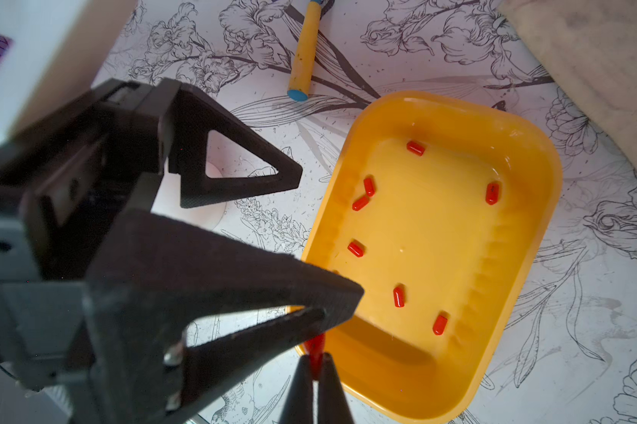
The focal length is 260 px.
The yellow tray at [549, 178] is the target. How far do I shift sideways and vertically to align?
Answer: Move the gripper 17.3 cm to the right and 3.1 cm up.
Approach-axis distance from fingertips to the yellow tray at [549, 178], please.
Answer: The yellow tray at [549, 178] is 12.3 cm ahead.
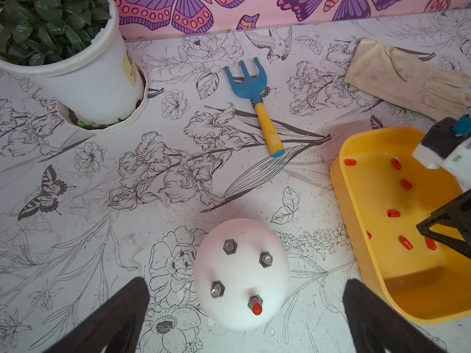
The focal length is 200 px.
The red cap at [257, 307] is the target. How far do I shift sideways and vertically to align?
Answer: Move the gripper 0.9 cm to the right and 9.0 cm down.
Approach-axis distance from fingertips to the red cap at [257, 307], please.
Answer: The red cap at [257, 307] is 4.8 cm ahead.
